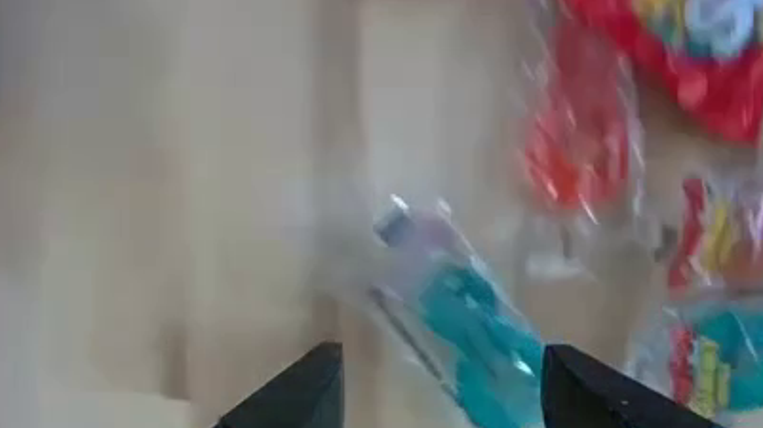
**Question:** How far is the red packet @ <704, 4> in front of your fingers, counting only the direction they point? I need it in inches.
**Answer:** Roughly 1.9 inches.

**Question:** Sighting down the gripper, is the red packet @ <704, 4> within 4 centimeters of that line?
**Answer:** no

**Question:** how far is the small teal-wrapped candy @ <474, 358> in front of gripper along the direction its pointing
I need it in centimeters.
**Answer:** Around 4.2 centimeters forward.

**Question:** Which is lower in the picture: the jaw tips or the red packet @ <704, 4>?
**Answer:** In the picture, the jaw tips appear lower than the red packet @ <704, 4>.

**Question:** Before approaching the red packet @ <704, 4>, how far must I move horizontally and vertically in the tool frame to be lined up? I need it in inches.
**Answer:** Move the gripper 2.1 inches right and 2.5 inches up.

